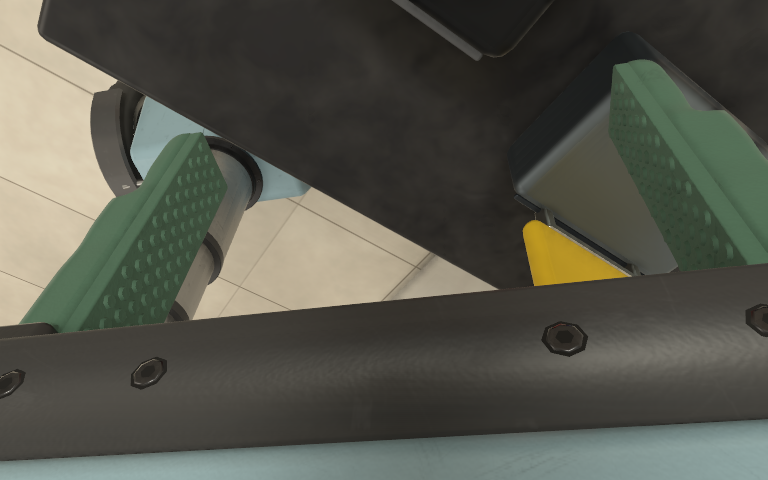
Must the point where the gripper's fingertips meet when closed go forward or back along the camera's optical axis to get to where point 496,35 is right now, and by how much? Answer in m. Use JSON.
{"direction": "forward", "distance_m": 0.135}

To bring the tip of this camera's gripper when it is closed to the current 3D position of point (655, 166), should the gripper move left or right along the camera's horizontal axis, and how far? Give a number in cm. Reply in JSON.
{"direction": "right", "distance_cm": 5.2}

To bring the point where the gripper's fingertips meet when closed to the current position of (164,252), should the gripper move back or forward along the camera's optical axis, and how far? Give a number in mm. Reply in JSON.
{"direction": "back", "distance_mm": 24}

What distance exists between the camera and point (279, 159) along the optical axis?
42.1cm

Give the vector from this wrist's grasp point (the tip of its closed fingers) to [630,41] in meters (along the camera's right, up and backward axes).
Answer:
(0.137, 0.084, -0.158)

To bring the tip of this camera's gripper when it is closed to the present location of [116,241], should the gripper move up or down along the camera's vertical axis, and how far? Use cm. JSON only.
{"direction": "down", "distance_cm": 3.0}

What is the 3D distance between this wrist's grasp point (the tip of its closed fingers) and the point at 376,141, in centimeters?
26.0

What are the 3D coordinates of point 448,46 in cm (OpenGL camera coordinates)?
(4.3, 12.8, -35.6)

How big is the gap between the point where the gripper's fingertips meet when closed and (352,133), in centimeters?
25.9

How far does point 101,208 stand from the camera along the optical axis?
1714 millimetres

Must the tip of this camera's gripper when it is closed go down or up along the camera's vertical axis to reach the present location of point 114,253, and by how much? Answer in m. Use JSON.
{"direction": "down", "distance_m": 0.033}

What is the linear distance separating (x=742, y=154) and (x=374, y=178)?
13.41 inches

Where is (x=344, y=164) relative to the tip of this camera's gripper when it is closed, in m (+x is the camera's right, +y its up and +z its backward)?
(-0.036, 0.029, -0.271)

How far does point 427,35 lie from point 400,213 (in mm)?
149

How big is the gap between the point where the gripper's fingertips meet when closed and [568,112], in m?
0.21

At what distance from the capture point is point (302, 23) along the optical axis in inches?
13.86

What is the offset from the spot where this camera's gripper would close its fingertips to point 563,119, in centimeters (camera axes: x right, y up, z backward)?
(10.5, 4.4, -17.9)

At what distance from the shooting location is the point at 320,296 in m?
1.92

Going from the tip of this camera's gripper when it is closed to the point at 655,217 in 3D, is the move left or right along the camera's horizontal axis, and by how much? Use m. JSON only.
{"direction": "right", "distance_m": 0.054}

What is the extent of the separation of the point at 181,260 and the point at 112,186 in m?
1.22
